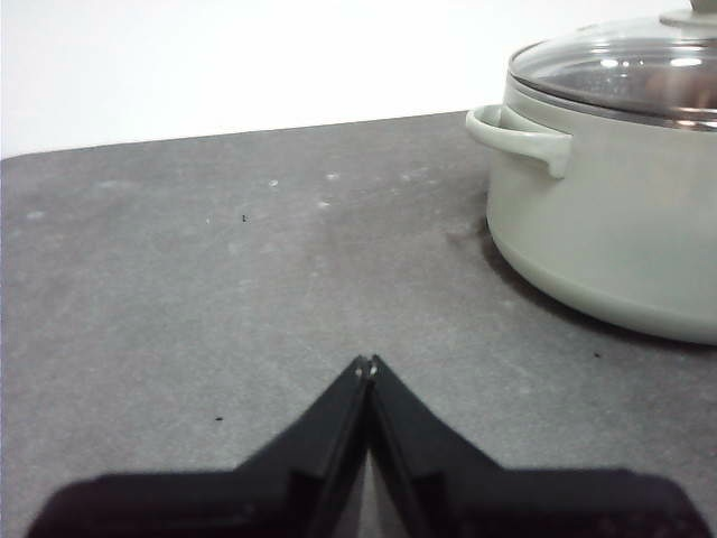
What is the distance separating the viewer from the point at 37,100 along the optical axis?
2.132ft

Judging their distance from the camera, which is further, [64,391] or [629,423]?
[64,391]

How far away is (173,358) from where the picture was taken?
31.9cm

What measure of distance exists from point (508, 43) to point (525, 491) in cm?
79.9

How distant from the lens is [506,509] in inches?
2.05

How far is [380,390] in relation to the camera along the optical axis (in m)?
0.108

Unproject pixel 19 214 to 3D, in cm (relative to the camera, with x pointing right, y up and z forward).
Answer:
(-34.9, 5.5, 51.4)

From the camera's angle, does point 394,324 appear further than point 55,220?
No

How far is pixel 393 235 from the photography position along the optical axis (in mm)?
437

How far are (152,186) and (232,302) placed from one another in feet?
0.860

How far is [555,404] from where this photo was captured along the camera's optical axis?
0.895 feet

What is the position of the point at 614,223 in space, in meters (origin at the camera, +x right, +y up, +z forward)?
(0.130, 0.024, 0.269)

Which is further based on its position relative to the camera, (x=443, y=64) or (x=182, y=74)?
(x=443, y=64)

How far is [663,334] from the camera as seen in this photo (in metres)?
0.287

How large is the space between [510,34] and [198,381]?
0.672 meters

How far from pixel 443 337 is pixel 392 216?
0.573 feet

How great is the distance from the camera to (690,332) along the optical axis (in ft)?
0.906

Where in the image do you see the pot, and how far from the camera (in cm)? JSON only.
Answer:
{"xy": [612, 213], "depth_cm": 26.8}
